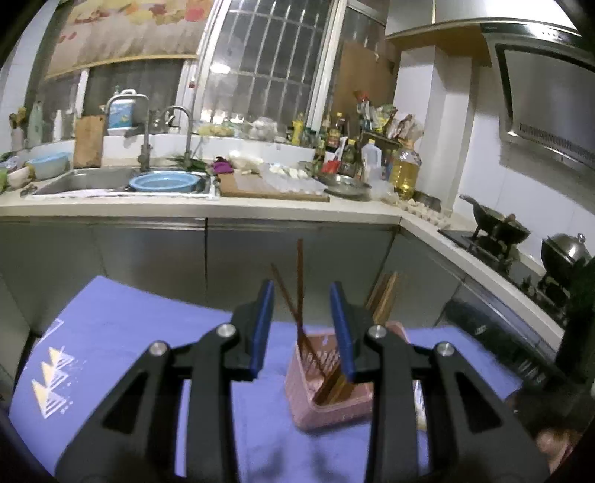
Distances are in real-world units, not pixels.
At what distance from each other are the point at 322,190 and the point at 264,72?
892 mm

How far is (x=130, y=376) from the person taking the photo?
0.05 metres

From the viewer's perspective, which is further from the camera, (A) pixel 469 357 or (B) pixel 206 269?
(B) pixel 206 269

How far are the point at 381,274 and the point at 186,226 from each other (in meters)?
0.85

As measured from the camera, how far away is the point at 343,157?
1132mm

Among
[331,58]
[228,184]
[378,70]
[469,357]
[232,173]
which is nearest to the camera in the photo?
[469,357]

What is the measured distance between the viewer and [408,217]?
899 mm

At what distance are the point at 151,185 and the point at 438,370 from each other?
2.747 feet

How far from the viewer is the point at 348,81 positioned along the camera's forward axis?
113.6 centimetres

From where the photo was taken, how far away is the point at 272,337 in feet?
1.25

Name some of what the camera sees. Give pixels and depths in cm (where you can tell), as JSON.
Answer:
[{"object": "purple cloth", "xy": [123, 334], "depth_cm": 27.8}, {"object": "wok", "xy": [495, 223], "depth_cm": 62.6}, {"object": "blue basin", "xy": [166, 182], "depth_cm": 69.4}, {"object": "kitchen counter", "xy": [208, 208], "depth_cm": 61.2}, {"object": "sink", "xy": [97, 180]}, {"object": "cutting board", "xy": [230, 185], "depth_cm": 74.8}]

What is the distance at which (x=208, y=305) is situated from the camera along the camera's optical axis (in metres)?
0.76

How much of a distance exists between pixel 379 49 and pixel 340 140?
31.23 inches

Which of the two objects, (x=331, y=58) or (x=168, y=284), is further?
(x=331, y=58)

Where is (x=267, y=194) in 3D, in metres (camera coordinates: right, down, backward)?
(-0.107, -0.138, -0.739)

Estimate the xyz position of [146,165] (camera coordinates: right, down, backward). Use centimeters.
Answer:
(-65.6, -30.2, -78.3)

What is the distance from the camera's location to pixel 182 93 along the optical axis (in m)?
0.87

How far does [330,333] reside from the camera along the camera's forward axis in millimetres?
272
